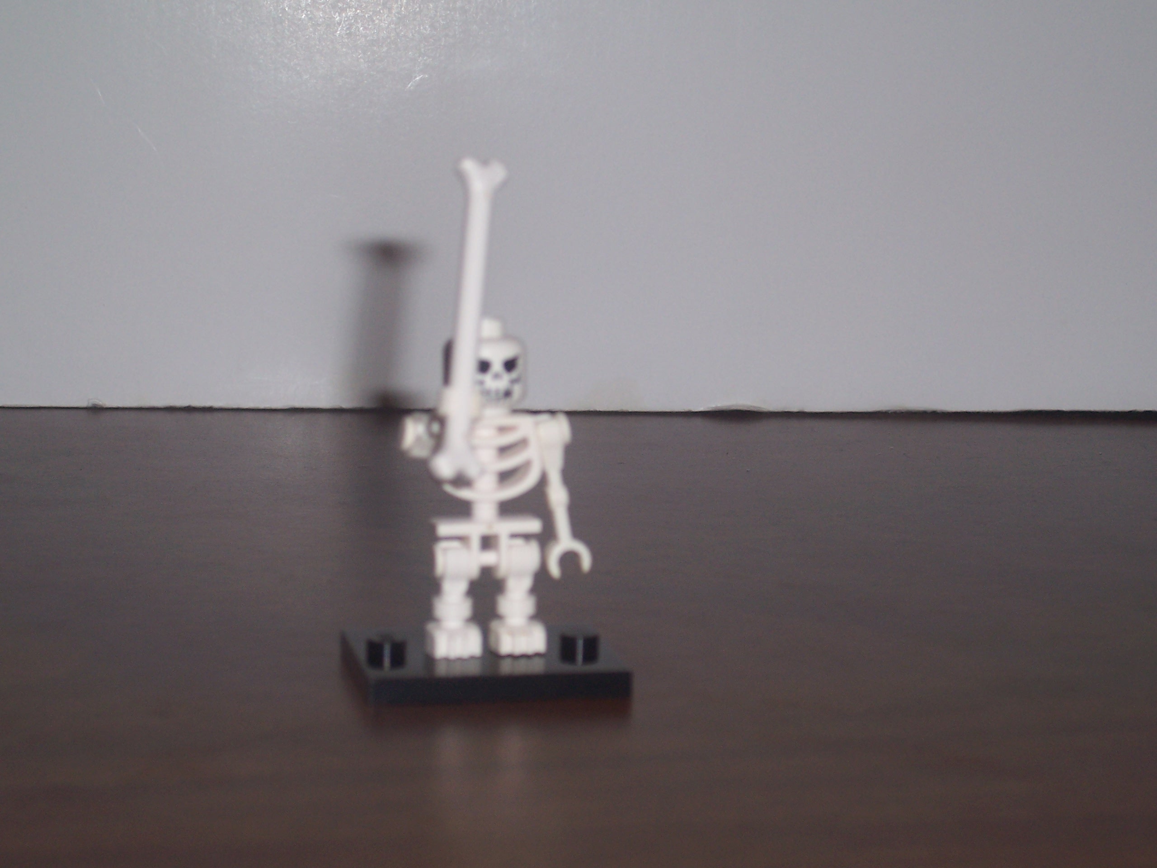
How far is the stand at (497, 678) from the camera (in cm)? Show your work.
Opposite edges: (351, 678), (631, 670)
Real span ≈ 3.4 cm
Apparent span = sqrt((631 - 351)^2 + (678 - 670)^2) = 280 px
Focal length ≈ 2740 px
Distance = focal length * real span / apparent span = 2740 * 3.4 / 280 = 33.3 cm
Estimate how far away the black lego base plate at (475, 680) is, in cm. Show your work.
Opposite edges: (348, 668), (630, 670)
Real span ≈ 3.5 cm
Apparent span = sqrt((630 - 348)^2 + (670 - 668)^2) = 282 px
Distance = focal length * real span / apparent span = 2740 * 3.5 / 282 = 34.0 cm
